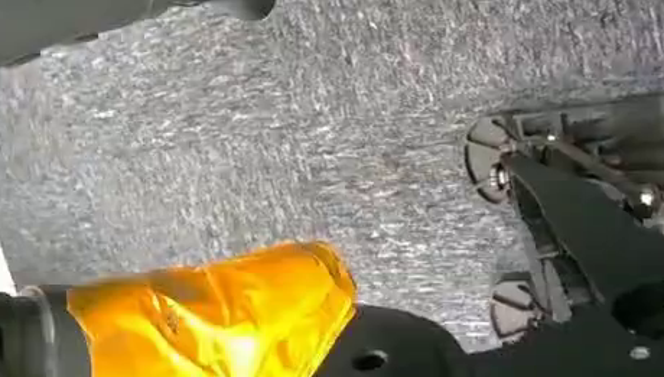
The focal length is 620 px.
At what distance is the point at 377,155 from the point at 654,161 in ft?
1.012

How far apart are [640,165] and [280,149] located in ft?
1.448

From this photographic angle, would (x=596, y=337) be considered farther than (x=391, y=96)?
No

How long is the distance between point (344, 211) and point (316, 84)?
0.553 ft

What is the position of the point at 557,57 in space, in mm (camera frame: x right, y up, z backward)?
(225, 131, -599)

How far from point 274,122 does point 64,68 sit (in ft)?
1.398

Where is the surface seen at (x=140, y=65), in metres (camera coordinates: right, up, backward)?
(-0.286, 0.184, -0.920)

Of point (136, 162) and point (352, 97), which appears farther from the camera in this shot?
point (136, 162)

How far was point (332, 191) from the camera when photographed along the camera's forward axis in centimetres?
80.7

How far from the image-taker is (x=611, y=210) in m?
0.373

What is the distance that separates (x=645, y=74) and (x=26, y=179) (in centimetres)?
105.5

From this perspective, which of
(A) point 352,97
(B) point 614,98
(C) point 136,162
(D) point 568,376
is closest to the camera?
(D) point 568,376

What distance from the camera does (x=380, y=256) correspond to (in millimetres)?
804

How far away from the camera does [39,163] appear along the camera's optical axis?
3.701ft

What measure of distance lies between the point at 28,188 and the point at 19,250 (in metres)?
0.151

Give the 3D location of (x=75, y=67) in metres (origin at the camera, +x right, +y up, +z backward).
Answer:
(-0.414, 0.197, -0.997)

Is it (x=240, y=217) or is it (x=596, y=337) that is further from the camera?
(x=240, y=217)

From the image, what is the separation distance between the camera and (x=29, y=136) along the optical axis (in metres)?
1.122

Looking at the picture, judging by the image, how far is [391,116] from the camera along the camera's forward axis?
0.724m

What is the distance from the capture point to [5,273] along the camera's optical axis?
130.1 centimetres

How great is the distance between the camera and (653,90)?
0.561 metres

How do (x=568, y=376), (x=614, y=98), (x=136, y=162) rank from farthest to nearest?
(x=136, y=162)
(x=614, y=98)
(x=568, y=376)

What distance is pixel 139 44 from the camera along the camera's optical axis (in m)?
0.905
